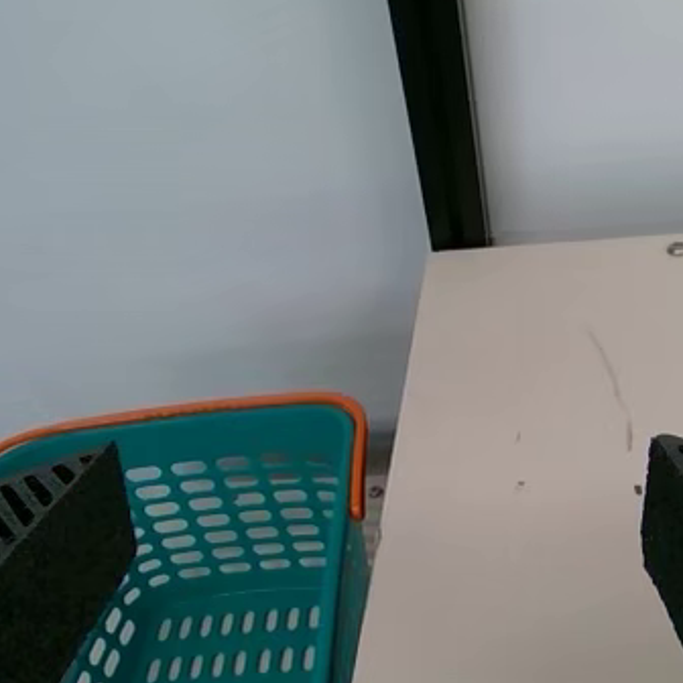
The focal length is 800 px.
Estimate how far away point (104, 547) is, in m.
0.12
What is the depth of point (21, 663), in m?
0.10
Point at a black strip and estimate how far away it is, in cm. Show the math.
Location: (427, 39)
Endpoints: (409, 113), (472, 104)
Size in pixels = sqrt((472 - 409)^2 + (113 - 104)^2) = 64 px
True size: about 4.0 cm
Distance from the camera = focal length * true size / size in pixels = 800 * 4.0 / 64 = 50.0 cm
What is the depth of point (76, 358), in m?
0.73
